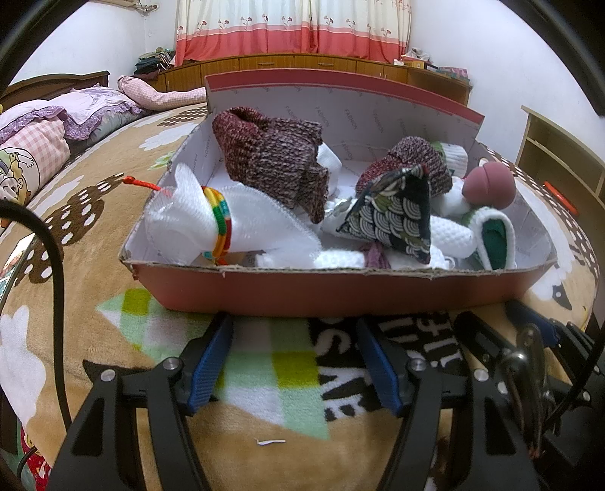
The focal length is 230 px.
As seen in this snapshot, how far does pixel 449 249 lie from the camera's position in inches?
4.66

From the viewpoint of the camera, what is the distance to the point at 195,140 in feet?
0.502

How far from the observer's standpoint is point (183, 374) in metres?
0.069

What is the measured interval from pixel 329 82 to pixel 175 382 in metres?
0.221

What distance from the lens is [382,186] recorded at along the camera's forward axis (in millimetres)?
94

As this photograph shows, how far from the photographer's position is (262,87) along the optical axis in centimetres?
15.5

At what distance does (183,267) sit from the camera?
0.080 m

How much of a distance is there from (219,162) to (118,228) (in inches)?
4.65

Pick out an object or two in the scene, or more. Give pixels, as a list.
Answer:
- purple quilt (87, 110)
- pink checked pillow (30, 150)

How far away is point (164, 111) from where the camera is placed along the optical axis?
846 mm

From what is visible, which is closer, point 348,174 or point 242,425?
point 242,425

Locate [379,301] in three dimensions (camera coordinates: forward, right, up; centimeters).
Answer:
(9.8, 3.9, -2.0)

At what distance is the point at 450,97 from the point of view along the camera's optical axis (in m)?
1.328

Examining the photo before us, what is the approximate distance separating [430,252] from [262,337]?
0.329ft

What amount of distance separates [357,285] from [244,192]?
5.6 cm

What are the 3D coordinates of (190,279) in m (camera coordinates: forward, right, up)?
(0.085, -0.040, -0.008)

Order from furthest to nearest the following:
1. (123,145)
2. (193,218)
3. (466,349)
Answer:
(123,145) → (466,349) → (193,218)

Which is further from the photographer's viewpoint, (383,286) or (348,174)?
(348,174)
